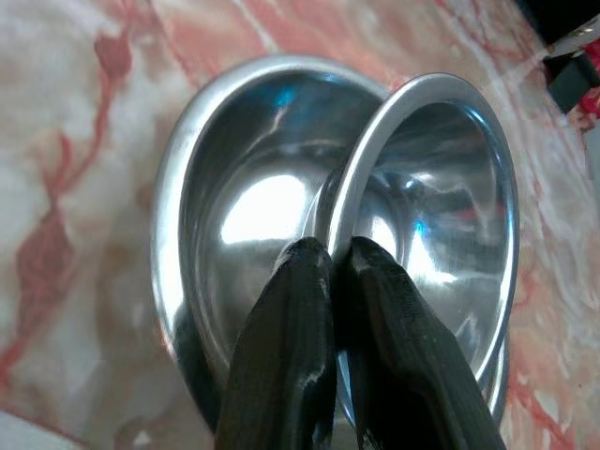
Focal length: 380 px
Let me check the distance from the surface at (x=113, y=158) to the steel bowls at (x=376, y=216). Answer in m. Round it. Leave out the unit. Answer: 0.11
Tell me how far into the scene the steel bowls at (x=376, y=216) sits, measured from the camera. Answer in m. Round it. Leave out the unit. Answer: 0.17
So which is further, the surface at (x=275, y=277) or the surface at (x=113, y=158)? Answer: surface at (x=113, y=158)
